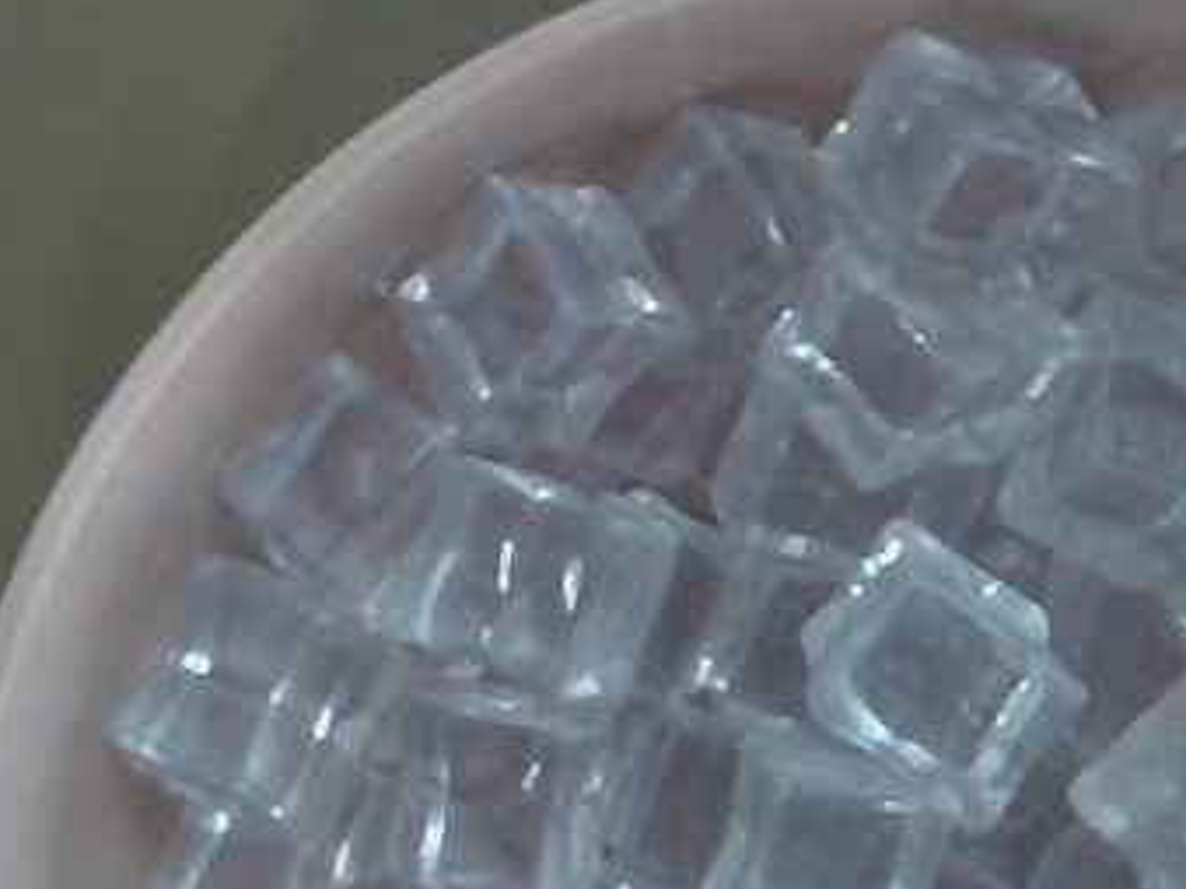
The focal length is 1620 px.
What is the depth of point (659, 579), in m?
0.176
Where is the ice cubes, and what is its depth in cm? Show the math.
Position in the image: (886, 656)
Edges: (829, 600), (1045, 743)
Span in pixels = √((1045 − 829)² + (743 − 600)²) = 259 px
True span ≈ 2.7 cm
Depth = focal length × true span ÷ span in pixels = 1620 × 2.7 ÷ 259 = 16.9 cm
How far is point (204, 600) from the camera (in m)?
0.172
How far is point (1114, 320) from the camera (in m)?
0.170
